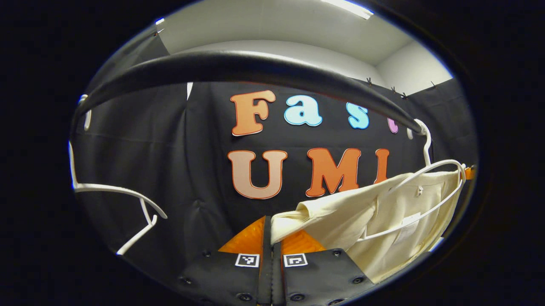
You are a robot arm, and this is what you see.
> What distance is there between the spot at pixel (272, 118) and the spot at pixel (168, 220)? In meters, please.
About 0.887 meters.
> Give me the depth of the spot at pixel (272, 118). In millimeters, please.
About 798 millimeters.
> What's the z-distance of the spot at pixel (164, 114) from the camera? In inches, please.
It's 21.4 inches away.
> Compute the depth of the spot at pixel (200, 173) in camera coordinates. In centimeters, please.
It's about 74.6 centimeters away.
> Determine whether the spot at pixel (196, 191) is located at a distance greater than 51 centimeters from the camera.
yes
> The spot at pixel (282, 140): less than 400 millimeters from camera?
no
